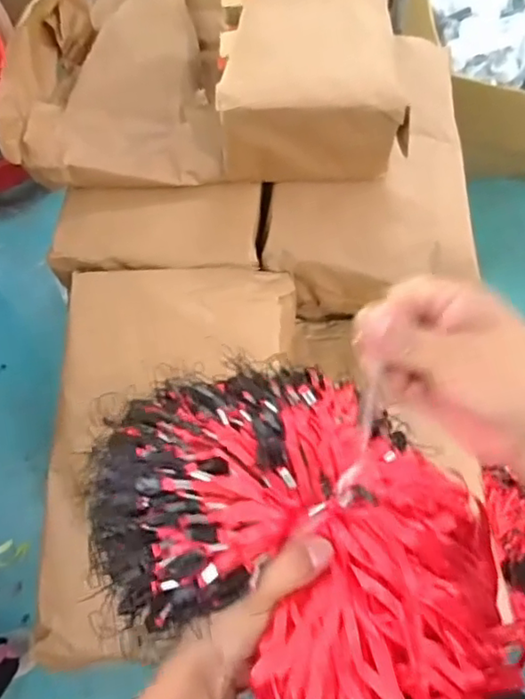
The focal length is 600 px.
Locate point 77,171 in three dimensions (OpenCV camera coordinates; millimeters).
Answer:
(-319, -308, 1009)

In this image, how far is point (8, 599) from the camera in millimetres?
1480

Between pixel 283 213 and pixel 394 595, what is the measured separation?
2.624 ft

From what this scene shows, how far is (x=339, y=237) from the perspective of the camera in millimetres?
1048

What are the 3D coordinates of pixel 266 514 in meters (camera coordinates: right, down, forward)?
(0.002, 0.099, 0.373)

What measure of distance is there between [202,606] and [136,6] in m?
1.114

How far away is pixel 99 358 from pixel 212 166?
14.98 inches

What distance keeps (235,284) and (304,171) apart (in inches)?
9.33

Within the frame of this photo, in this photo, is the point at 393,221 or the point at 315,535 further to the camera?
the point at 393,221

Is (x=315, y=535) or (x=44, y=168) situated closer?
(x=315, y=535)

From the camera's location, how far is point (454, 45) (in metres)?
1.483

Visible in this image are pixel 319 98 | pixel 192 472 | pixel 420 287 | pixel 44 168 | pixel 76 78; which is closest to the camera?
pixel 420 287

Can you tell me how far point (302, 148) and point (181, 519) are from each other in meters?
0.760

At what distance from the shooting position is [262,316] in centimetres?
99.4

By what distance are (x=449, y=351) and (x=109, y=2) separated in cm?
113.1

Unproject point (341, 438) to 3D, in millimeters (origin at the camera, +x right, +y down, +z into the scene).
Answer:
(53, 59, 407)

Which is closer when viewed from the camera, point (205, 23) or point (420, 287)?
point (420, 287)

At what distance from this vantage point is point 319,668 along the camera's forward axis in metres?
0.352

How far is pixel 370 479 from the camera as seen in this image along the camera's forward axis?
38.7cm

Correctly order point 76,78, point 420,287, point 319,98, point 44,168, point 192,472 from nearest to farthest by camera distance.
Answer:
point 420,287 → point 192,472 → point 319,98 → point 44,168 → point 76,78

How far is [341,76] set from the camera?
884 mm

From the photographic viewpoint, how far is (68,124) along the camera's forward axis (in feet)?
3.405

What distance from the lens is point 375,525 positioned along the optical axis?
0.371 m
